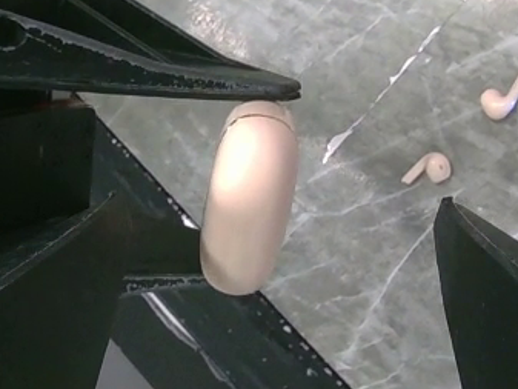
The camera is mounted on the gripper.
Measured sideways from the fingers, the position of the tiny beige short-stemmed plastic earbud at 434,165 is 0.085 m right.
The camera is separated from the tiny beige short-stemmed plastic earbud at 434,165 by 0.364 m.
